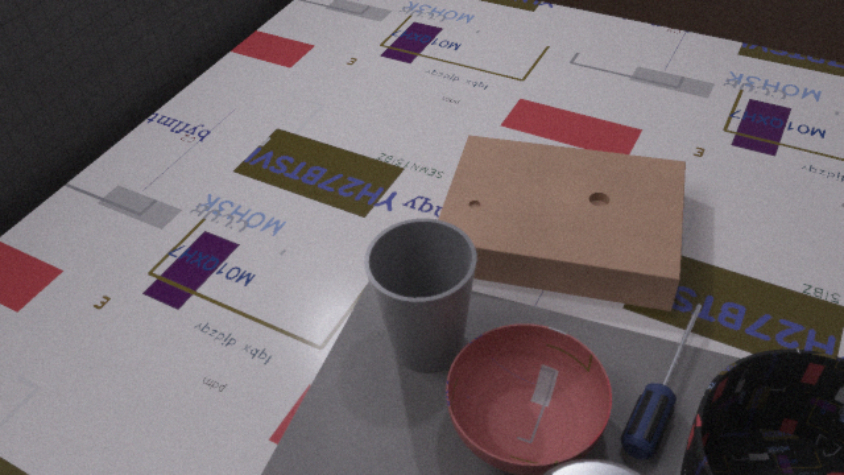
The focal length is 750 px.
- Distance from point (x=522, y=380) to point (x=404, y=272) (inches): 4
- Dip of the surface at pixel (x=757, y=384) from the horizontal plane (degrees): 88
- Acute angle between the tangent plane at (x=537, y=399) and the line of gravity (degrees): 88
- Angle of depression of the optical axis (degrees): 46
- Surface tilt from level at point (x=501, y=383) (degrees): 35
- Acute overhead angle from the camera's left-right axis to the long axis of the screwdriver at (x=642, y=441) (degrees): 59
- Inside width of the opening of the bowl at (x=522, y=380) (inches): 4
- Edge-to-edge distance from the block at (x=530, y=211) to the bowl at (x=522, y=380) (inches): 3
